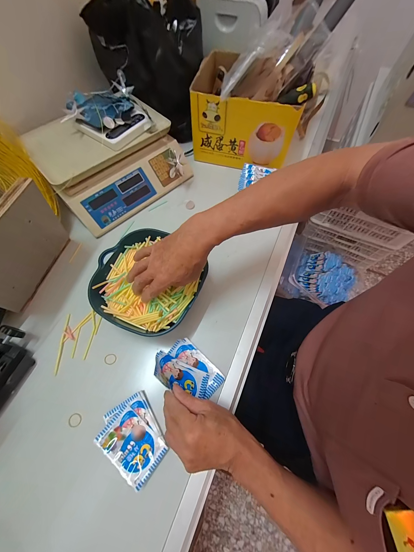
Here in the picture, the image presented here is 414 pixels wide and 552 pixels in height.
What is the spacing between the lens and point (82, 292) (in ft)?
1.556

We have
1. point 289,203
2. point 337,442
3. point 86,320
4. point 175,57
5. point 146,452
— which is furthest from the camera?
point 175,57

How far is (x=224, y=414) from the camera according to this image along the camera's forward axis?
11.39 inches

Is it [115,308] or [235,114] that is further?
[235,114]

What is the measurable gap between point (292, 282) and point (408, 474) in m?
0.798

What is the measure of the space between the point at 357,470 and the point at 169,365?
0.268 m

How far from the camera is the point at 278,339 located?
513 millimetres

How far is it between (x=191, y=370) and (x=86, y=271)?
352 mm

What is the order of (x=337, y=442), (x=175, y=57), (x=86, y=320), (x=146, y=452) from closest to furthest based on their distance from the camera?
(x=337, y=442)
(x=146, y=452)
(x=86, y=320)
(x=175, y=57)

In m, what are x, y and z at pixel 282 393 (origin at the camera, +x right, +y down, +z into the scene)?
(0.165, 0.261, 0.439)

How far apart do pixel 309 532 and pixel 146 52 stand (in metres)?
0.905

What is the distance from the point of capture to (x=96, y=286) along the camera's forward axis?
0.384 m

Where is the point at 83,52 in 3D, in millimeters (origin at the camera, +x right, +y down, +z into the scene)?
(-399, -710, 684)

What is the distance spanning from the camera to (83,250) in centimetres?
51.6

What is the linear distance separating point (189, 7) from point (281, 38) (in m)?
0.231

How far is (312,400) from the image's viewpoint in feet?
0.940

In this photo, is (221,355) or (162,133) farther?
(162,133)

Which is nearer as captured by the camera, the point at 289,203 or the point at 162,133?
the point at 289,203

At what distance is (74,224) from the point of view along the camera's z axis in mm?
530

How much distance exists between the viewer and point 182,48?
0.503 metres

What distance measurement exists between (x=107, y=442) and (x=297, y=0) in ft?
4.896

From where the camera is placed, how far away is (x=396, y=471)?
0.156 meters

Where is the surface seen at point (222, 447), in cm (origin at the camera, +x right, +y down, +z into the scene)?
(1.9, 22.8, 25.9)
